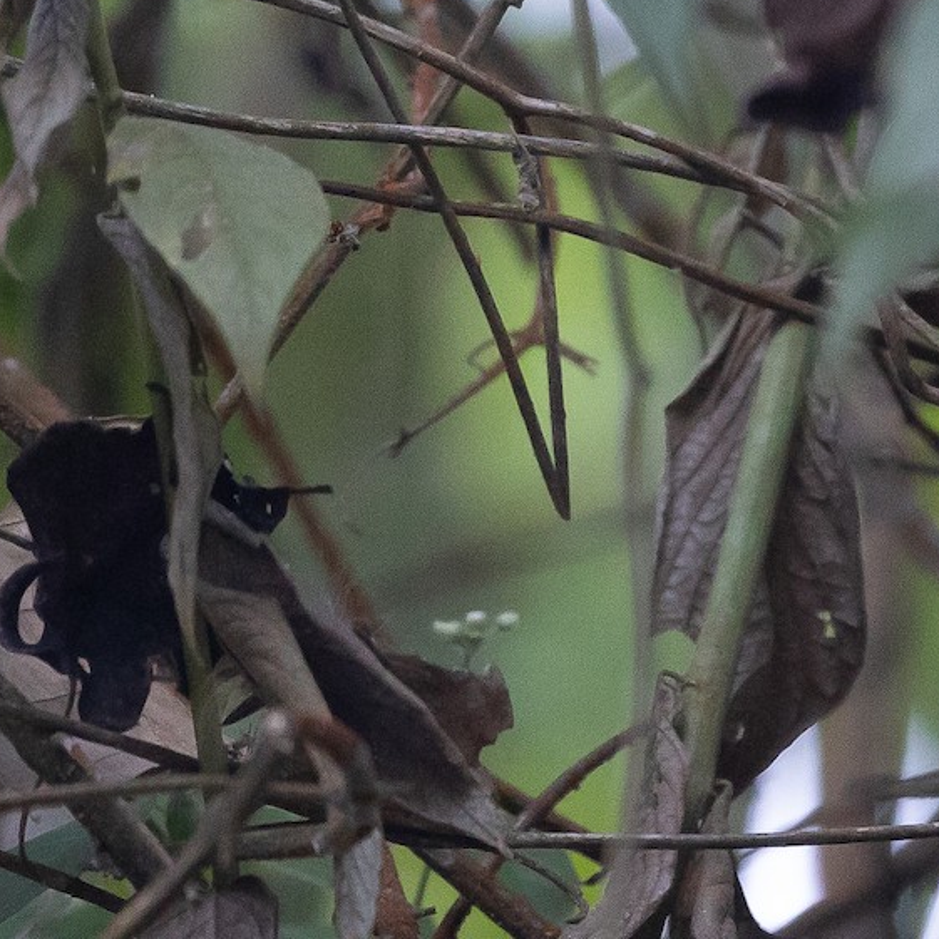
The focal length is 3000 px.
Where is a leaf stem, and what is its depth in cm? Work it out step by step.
Location: (742, 549)
Edges: (690, 815), (794, 325)
Size in the image = sqrt((794 - 690)^2 + (815 - 325)^2) = 501 px
Real size: about 9.5 cm
Distance = focal length * real size / size in the image = 3000 * 9.5 / 501 = 56.9 cm
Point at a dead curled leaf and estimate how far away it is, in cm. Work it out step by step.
Location: (794, 553)
Edges: (730, 318), (787, 745)
Size in the image = sqrt((787 - 730)^2 + (745 - 318)^2) = 431 px
Real size: about 8.2 cm
Distance = focal length * real size / size in the image = 3000 * 8.2 / 431 = 57.1 cm
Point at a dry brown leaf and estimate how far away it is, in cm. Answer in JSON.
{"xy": [54, 685], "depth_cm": 56.5}
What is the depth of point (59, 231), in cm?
85.0
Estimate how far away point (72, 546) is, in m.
0.50
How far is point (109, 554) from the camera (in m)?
0.51
